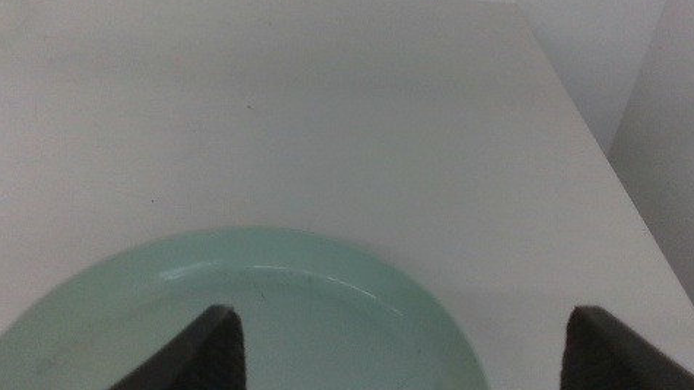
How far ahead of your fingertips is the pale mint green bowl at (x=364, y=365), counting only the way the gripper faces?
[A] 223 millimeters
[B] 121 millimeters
[B]
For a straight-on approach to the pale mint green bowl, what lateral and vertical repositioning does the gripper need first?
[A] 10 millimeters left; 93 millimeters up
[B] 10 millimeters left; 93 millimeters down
[B]
